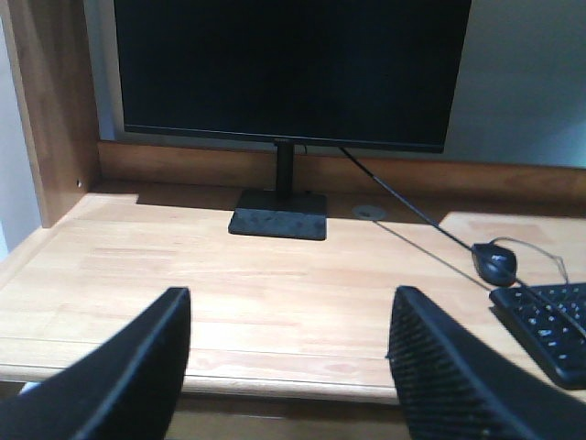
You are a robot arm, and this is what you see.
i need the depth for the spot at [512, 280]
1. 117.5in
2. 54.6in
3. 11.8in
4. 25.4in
4
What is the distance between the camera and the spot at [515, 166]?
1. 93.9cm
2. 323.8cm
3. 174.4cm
1
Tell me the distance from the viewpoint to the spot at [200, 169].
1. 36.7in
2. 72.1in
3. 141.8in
1
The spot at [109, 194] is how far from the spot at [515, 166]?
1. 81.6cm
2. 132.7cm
1
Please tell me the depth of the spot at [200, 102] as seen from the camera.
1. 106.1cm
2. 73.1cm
2
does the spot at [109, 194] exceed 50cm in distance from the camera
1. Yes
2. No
1
